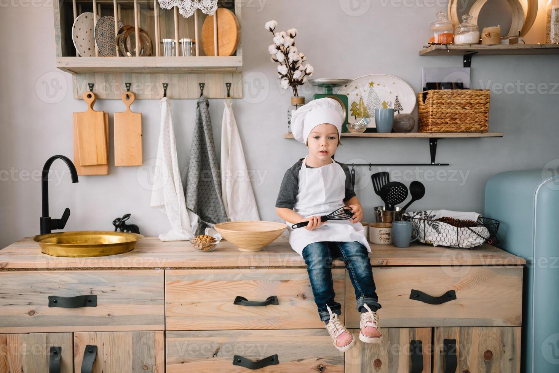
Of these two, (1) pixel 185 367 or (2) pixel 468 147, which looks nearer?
(1) pixel 185 367

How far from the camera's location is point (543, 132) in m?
2.09

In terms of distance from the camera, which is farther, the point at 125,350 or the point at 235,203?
the point at 235,203

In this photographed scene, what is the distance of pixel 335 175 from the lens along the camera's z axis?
5.73ft

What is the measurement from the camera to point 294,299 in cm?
159

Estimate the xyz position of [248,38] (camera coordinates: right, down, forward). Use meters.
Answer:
(-0.15, -0.71, 1.99)

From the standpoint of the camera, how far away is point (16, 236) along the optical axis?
2.03m

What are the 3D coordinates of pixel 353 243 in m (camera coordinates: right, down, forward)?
(0.29, 0.22, 1.61)

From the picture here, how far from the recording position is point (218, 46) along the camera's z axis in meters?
1.85

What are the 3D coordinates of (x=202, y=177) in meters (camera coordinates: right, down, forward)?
(-0.37, -0.04, 1.98)

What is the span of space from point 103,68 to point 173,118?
37 cm

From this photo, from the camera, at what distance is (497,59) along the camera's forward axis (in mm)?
2051

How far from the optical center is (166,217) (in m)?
2.05

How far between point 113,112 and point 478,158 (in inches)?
71.3

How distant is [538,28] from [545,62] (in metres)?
0.17

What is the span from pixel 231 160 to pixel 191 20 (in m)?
0.68

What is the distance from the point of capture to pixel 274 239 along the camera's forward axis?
5.55 feet

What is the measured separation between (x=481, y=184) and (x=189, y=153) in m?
1.47

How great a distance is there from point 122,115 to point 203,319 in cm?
103

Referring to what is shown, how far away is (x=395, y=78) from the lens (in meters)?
2.03

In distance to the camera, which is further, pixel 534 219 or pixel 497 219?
pixel 497 219
